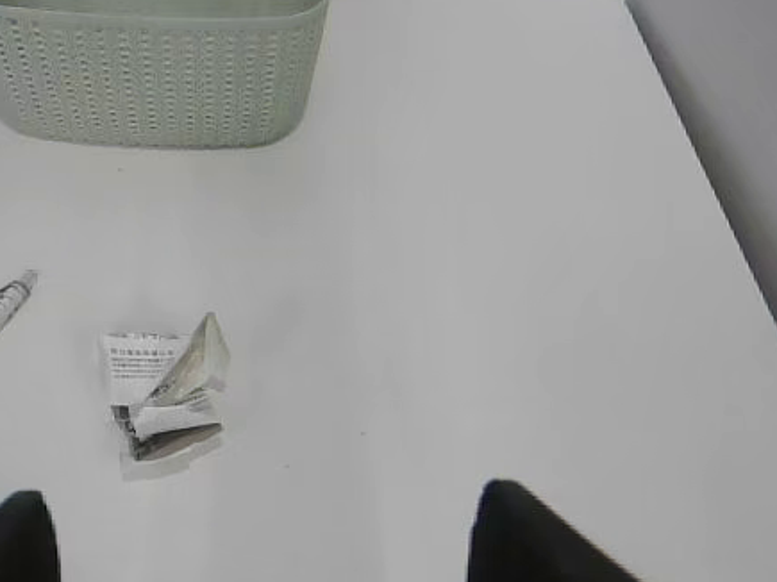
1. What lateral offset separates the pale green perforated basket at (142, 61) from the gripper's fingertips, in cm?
6.1 cm to the left
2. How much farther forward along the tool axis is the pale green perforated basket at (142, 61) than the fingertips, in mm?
about 395 mm
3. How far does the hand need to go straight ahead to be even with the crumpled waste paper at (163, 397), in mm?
about 252 mm
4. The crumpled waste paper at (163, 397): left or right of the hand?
left
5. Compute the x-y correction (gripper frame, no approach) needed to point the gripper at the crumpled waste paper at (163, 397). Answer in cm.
4.3 cm to the left; 10.0 cm down
